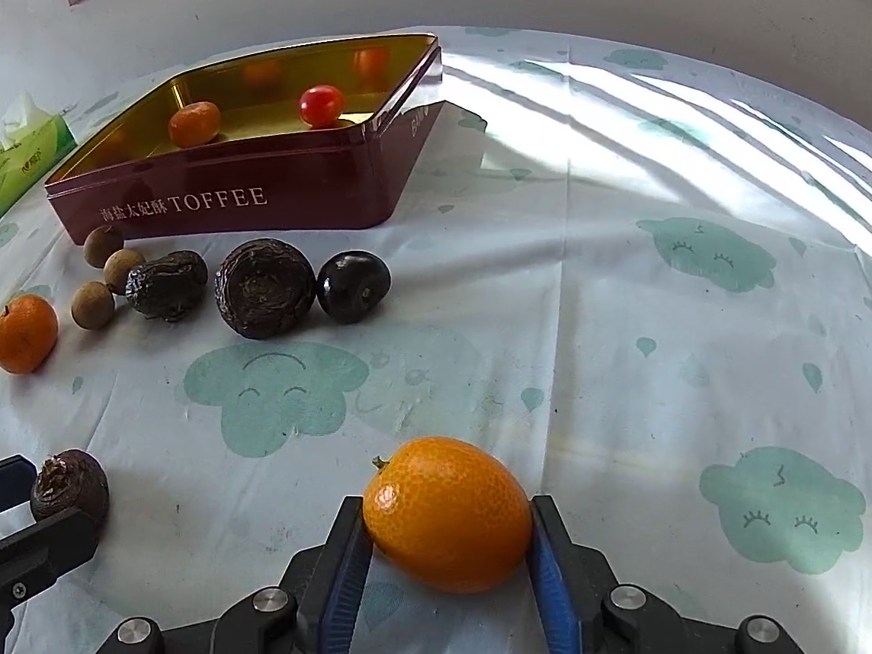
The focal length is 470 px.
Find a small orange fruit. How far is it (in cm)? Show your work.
Pixel: (450, 514)
Opposite edges: (384, 464), (517, 567)
Size in pixels = sqrt((517 - 384)^2 + (567 - 464)^2) = 168 px
True size ≈ 3.9 cm
Distance = focal length * true size / size in pixels = 470 * 3.9 / 168 = 10.9 cm
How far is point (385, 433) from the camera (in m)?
0.145
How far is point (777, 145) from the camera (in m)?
0.268
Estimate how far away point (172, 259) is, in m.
0.168
